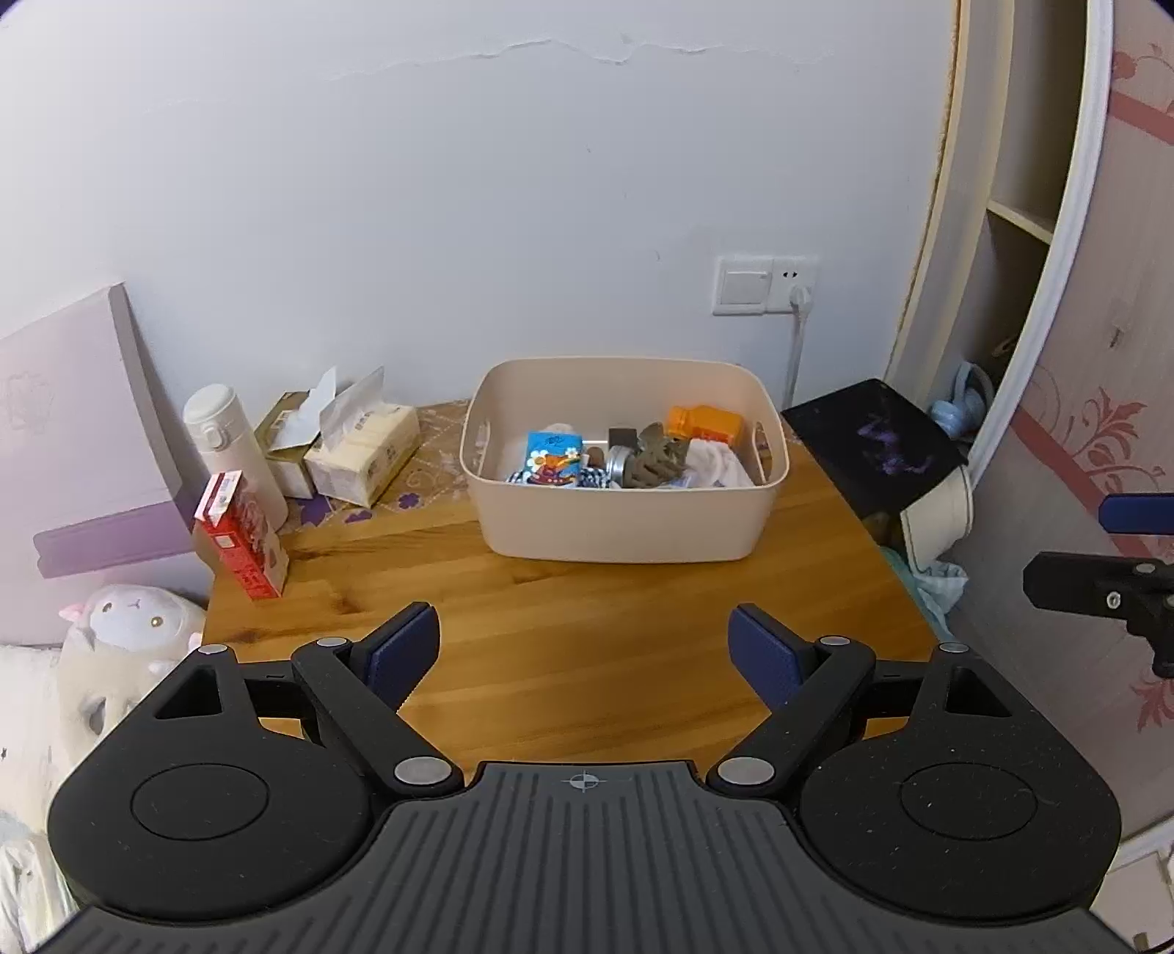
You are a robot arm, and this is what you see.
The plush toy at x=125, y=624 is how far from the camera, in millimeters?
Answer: 508 millimeters
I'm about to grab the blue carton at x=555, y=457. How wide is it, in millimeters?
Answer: 47 millimeters
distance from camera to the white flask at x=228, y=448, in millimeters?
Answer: 473 millimeters
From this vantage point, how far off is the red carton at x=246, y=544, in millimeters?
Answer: 448 millimeters
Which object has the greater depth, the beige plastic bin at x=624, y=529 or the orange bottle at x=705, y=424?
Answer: The orange bottle
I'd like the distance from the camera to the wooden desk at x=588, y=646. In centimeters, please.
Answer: 47.5 centimeters
